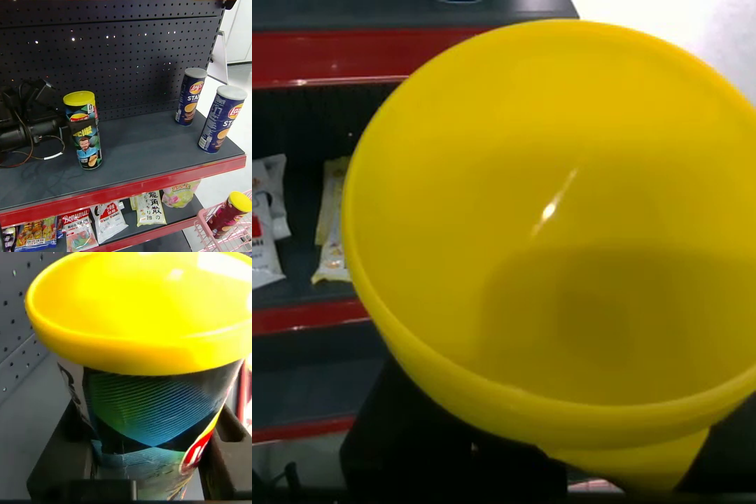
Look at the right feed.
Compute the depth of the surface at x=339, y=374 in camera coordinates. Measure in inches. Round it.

38 in

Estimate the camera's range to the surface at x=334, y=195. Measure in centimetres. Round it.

73 cm

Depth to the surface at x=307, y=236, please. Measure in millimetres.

711 mm

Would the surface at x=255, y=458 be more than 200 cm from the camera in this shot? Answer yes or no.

No

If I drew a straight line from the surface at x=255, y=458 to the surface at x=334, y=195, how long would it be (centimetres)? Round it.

64 cm

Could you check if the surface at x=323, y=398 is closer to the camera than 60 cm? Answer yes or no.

No

